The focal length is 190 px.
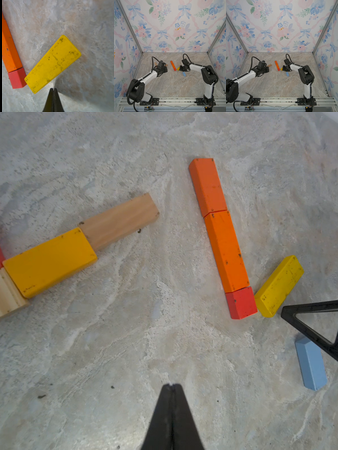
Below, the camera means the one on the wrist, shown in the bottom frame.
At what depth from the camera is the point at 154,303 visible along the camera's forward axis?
0.194 meters

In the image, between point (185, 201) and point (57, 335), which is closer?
point (57, 335)

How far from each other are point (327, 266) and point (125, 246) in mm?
332

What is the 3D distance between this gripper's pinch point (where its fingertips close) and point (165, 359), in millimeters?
100

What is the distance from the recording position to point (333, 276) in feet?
1.036

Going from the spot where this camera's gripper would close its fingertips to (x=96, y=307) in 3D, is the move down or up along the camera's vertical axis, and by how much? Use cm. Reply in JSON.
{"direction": "up", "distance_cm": 2.9}

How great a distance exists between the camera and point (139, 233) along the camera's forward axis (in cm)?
19.7

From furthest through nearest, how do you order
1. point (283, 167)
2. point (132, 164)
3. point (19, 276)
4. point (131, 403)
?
1. point (283, 167)
2. point (132, 164)
3. point (131, 403)
4. point (19, 276)

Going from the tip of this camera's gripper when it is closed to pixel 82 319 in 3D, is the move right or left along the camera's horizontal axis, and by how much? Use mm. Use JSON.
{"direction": "left", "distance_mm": 79}

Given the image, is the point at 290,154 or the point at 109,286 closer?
the point at 109,286

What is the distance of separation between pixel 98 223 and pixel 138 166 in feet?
0.266

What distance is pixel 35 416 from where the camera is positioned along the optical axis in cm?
14.8

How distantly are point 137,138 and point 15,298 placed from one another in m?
0.190

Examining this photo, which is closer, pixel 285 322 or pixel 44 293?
pixel 44 293

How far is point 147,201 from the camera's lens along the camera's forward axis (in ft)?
0.624

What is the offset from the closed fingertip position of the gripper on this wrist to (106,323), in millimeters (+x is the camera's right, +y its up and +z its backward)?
(-60, 15, -81)

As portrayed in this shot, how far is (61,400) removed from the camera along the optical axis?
15.5cm

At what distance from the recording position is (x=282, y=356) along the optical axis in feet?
0.823

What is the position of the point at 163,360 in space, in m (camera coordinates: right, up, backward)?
(-0.006, -0.075, -0.190)

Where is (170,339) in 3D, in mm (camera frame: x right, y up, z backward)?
(2, -57, -196)

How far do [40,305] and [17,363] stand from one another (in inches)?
1.73

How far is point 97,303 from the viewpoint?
0.572 feet

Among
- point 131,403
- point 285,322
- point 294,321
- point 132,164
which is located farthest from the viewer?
point 285,322

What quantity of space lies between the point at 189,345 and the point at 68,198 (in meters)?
0.180

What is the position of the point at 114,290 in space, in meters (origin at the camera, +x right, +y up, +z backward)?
(-0.052, -0.008, -0.181)

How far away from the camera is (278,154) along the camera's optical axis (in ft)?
0.974

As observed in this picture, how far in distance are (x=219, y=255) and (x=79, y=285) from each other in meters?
0.150
